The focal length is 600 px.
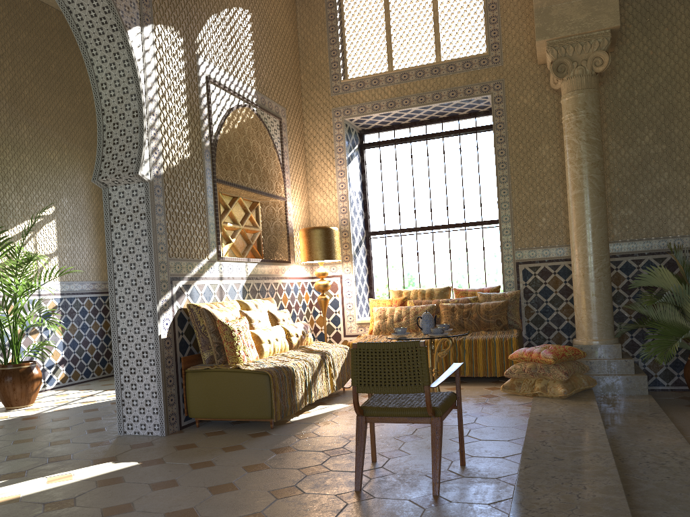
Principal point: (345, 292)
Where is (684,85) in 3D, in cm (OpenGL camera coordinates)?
(550, 334, -967)

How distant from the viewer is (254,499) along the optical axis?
4.81 metres

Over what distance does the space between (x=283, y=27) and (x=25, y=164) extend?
18.7 ft

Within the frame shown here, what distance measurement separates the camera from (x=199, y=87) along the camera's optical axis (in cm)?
841

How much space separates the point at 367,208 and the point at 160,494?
8466 mm

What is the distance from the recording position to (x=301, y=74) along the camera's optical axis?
469 inches

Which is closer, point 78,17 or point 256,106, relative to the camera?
point 78,17

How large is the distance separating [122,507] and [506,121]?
29.0 feet

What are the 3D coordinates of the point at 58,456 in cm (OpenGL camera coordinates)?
(-318, -182, -661)

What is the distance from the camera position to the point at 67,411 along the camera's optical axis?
9384 mm

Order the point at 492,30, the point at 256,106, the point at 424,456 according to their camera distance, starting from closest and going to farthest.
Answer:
the point at 424,456
the point at 256,106
the point at 492,30

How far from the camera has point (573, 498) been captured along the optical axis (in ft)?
14.4

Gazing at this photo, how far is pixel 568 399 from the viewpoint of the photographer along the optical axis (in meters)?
7.94

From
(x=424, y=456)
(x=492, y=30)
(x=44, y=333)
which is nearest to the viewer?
(x=424, y=456)

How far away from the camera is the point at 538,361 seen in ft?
27.2

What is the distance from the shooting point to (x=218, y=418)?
741 centimetres

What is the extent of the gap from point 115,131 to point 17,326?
5847mm

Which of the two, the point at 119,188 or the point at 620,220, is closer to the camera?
the point at 119,188

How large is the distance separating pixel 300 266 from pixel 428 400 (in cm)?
700

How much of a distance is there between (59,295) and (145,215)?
624 cm

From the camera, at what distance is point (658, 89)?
32.1 ft

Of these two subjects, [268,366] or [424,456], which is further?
[268,366]

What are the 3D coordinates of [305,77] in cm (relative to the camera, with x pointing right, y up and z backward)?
(-79, 428, -1188)
